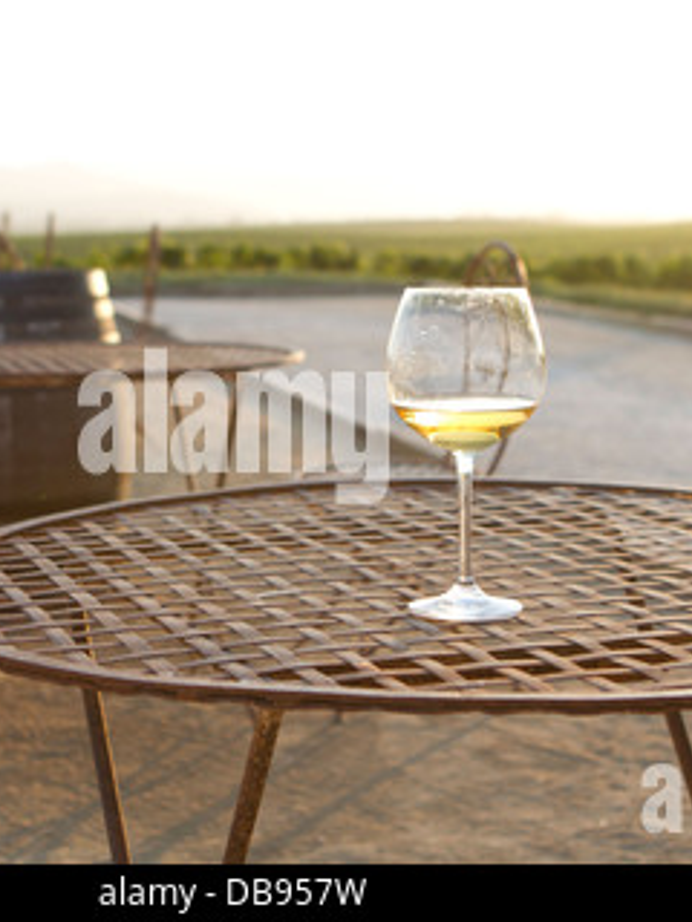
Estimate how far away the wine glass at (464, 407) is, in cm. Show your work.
Edge pixels: (466, 287), (466, 624)
Actual size ≈ 32.1 cm
Size in the image = 624 − 287 = 337 px
Focal length ≈ 1570 px
Depth = focal length × actual size ÷ size in the image = 1570 × 32.1 ÷ 337 = 149.5 cm
